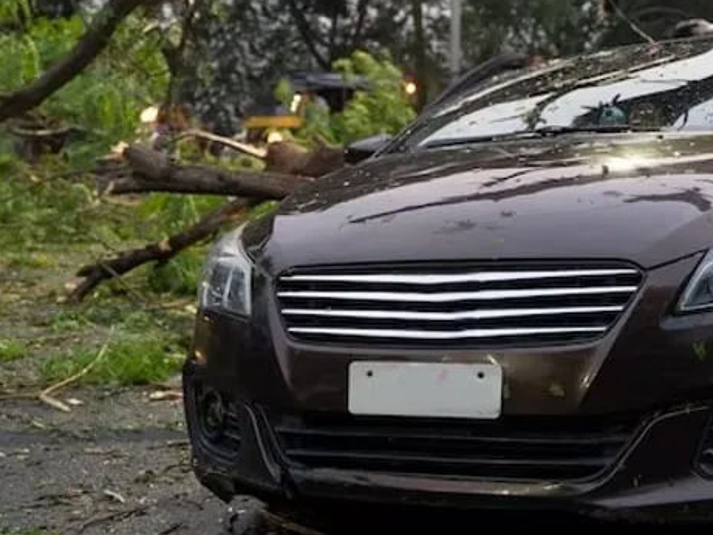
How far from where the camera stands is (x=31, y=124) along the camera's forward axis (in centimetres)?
1173

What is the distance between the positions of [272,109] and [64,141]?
2133 centimetres

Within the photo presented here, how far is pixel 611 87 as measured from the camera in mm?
5186

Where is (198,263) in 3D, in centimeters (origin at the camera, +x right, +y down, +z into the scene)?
(-97, -3, 1015)

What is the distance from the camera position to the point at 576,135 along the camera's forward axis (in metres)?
4.73

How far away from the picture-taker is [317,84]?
21.0 meters

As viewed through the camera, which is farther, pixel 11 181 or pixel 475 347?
pixel 11 181

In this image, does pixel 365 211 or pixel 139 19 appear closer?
pixel 365 211

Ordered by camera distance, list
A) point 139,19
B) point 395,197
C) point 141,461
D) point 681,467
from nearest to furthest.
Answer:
point 681,467
point 395,197
point 141,461
point 139,19

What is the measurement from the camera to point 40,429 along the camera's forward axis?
251 inches

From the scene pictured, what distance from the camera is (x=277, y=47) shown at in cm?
3446

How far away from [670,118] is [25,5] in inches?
317

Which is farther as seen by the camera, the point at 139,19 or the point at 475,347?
the point at 139,19

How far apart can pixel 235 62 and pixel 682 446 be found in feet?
102

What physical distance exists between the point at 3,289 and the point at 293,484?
738 cm

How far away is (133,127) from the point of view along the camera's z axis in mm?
11232

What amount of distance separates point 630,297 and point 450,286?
410 mm

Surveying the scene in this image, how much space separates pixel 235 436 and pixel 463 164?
0.98 m

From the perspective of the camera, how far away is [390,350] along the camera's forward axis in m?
3.69

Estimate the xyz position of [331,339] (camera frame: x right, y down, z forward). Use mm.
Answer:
(-56, 165, 3800)

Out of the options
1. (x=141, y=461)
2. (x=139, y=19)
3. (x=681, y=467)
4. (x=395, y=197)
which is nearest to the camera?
(x=681, y=467)

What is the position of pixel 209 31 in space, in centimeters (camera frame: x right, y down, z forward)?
(-257, -415, 2871)

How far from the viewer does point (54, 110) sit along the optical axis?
1149 cm
